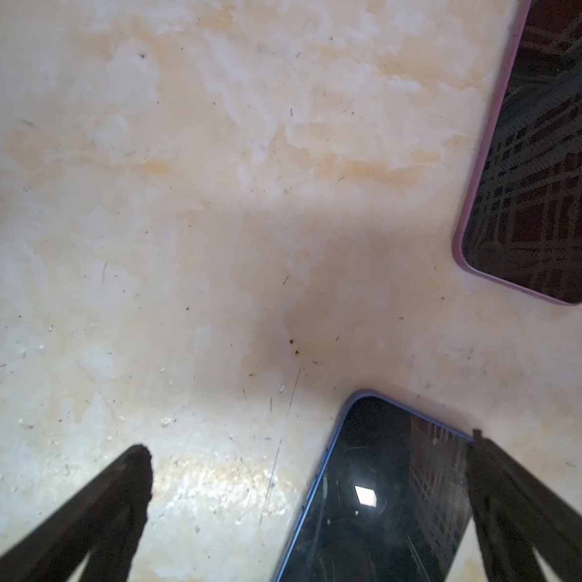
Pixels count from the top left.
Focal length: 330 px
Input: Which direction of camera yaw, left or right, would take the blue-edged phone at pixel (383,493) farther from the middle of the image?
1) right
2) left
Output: 2)
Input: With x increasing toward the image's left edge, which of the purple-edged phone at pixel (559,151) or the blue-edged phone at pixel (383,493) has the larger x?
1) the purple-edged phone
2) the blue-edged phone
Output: 2)
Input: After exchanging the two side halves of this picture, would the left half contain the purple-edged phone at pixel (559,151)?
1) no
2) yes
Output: 2)
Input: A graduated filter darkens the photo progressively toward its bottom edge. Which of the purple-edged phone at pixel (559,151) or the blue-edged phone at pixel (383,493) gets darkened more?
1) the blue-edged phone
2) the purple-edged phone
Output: 1)
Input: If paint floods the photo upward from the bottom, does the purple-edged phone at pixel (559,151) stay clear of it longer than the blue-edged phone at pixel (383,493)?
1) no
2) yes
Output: 2)
